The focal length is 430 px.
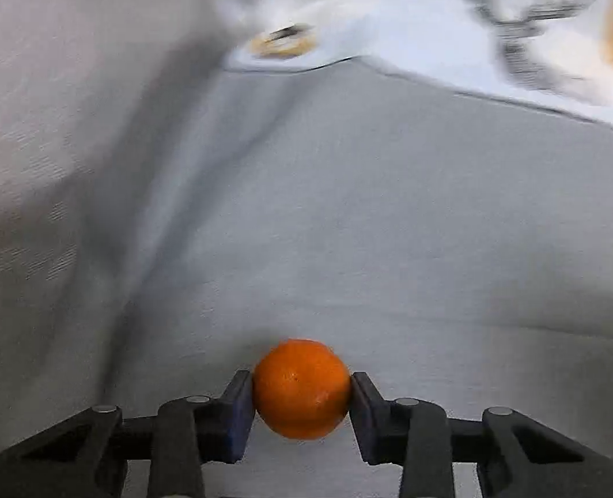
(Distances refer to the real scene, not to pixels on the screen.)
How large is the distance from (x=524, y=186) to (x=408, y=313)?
0.14m

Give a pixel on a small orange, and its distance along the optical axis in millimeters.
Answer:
(301,388), 134 millimeters

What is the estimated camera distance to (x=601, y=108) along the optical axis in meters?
0.33

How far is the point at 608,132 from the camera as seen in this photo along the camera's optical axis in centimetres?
31.4

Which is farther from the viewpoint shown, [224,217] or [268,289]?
[224,217]

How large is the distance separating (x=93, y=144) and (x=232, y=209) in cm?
11.6

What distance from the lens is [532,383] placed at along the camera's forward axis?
0.20 meters

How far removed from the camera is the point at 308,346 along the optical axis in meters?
0.15

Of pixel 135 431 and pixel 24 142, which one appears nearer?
pixel 135 431

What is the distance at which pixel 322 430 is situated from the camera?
0.13 m

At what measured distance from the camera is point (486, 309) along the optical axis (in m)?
0.23

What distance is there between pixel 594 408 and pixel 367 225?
6.95 inches

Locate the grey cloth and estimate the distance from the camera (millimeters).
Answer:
(374, 215), 256 millimeters

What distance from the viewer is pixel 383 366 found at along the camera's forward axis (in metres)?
0.21

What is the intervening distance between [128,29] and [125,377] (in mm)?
170

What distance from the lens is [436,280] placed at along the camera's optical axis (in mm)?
234

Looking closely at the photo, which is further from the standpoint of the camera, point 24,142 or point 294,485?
point 294,485

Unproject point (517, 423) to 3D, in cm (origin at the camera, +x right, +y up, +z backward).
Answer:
(5.0, -4.0, -8.5)

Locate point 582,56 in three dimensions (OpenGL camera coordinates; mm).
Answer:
(304, 220, -369)
